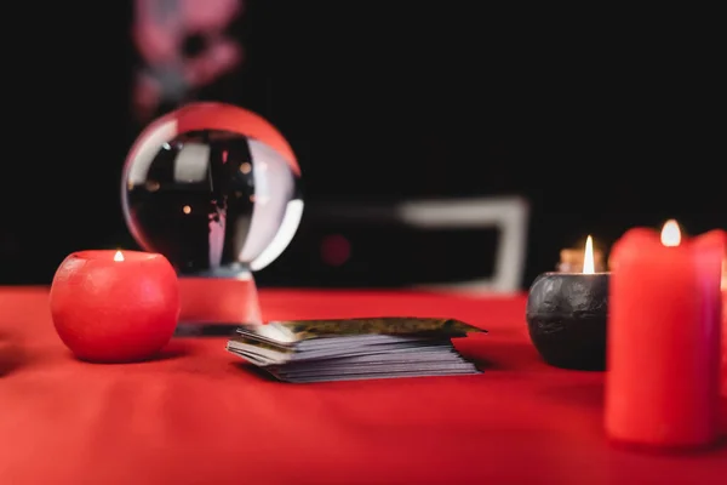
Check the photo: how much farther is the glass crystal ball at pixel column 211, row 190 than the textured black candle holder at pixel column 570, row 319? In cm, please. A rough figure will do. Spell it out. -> Fifteen centimetres
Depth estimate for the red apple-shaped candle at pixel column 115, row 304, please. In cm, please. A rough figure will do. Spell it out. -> Sixty-five centimetres
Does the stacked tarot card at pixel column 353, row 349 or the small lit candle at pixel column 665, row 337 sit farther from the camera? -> The stacked tarot card
